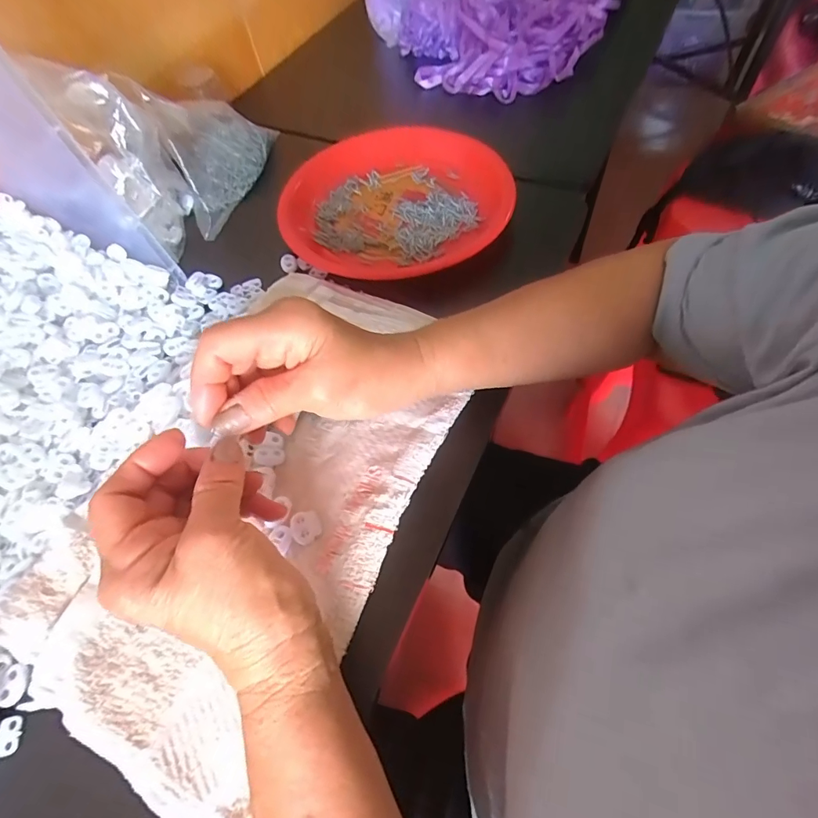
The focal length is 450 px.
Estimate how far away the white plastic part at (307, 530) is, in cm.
29.8
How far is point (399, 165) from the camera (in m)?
0.435
